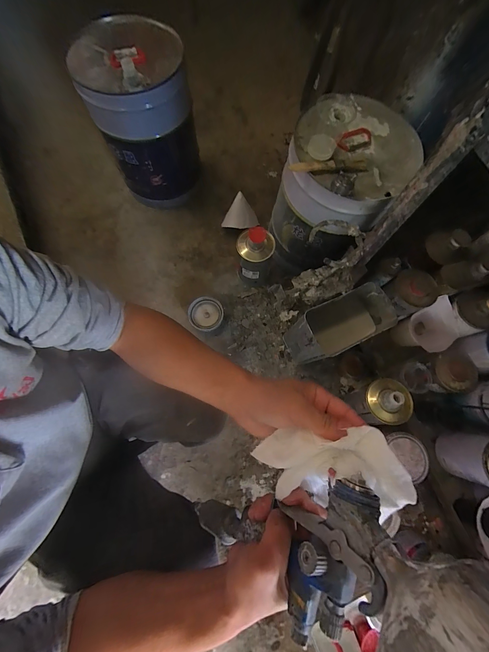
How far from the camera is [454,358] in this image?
0.622 m

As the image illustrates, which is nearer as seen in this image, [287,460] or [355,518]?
[355,518]

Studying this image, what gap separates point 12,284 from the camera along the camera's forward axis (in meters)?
0.210

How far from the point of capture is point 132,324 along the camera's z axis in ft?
1.093

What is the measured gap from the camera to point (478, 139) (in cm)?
29.6

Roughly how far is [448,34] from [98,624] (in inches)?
40.34

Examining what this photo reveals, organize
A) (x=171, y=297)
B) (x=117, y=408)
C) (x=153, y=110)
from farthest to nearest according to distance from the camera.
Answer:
1. (x=171, y=297)
2. (x=153, y=110)
3. (x=117, y=408)

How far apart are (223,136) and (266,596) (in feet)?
3.436

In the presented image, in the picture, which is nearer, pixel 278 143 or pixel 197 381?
pixel 197 381

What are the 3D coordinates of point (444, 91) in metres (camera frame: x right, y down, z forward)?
(0.437, -0.513, 0.563)

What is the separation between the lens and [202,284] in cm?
79.4

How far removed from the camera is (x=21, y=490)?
0.860 ft

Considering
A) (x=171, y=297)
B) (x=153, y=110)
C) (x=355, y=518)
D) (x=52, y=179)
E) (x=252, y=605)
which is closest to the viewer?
(x=355, y=518)

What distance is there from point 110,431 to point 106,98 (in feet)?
2.165

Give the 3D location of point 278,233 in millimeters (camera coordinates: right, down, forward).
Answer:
(96, -255, 714)

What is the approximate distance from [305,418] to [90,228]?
2.970 feet

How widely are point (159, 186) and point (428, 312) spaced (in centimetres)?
82.0

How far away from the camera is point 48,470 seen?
0.984 ft

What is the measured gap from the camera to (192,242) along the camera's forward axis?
0.824m

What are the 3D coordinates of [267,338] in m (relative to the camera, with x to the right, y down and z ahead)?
(0.069, 0.038, 0.761)

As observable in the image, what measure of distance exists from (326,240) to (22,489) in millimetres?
677

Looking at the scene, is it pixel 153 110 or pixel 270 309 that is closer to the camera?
pixel 153 110

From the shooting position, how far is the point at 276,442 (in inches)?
10.87
